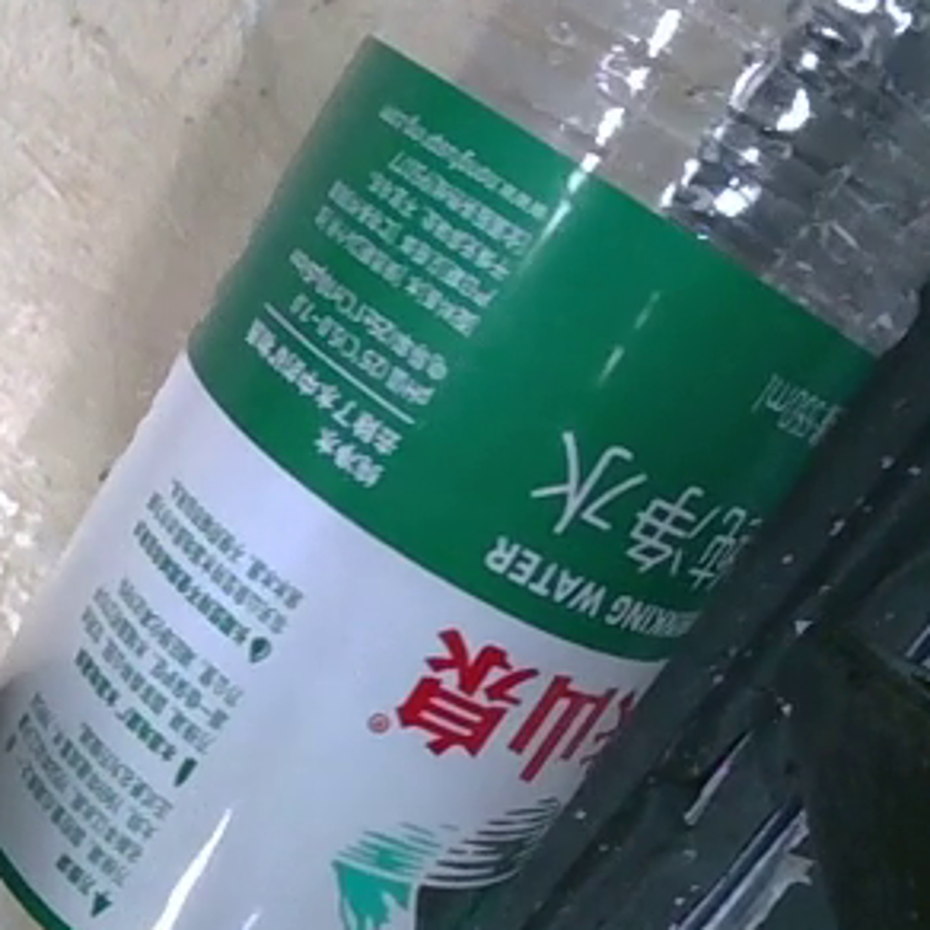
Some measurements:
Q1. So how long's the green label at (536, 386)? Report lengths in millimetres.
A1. 56

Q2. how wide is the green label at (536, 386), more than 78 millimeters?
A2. No

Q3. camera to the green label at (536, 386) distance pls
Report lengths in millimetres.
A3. 120

